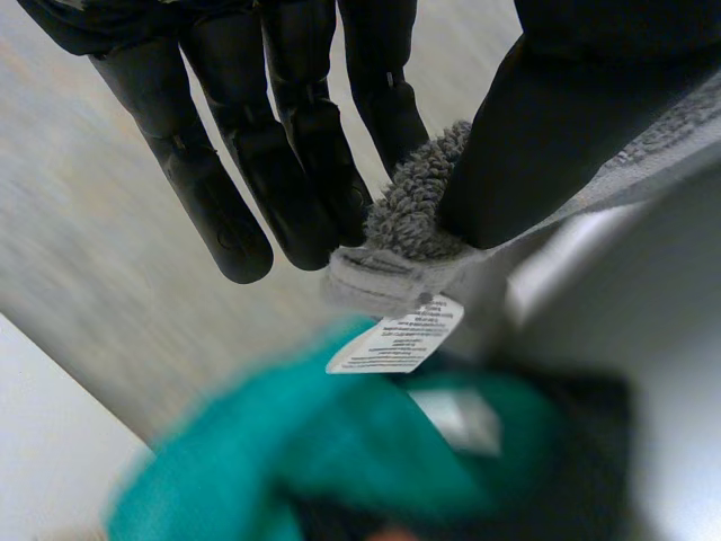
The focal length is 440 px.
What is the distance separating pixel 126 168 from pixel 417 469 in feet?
1.668

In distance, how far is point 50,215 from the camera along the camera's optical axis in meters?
0.535

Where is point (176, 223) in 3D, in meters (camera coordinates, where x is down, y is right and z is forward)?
(-0.064, -0.234, 0.558)

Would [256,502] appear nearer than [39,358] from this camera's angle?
Yes

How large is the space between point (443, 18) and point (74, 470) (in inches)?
27.52

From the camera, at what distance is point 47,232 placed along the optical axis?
53.7 cm

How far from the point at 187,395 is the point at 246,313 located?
0.439 feet

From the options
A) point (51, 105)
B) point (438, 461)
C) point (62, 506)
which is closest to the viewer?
point (438, 461)

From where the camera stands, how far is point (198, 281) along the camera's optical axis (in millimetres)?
570

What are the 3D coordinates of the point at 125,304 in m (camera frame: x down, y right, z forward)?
(0.039, -0.301, 0.560)

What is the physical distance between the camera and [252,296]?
22.92 inches

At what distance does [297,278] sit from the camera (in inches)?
23.16

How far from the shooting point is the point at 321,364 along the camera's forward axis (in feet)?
0.849

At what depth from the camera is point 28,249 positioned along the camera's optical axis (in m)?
0.536

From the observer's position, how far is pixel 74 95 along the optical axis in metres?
0.523

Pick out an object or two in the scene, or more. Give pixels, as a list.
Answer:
- label [394,336]

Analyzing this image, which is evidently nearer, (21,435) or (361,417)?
(361,417)

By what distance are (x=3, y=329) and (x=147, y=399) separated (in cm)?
18.4
